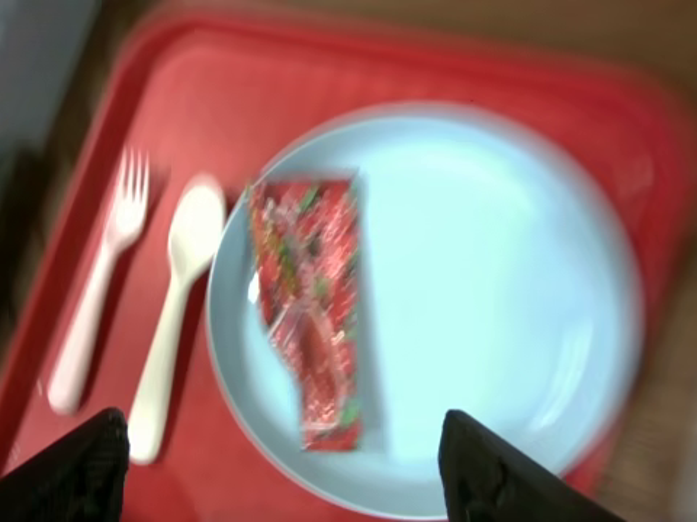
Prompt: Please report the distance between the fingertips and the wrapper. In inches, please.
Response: 5.8 in.

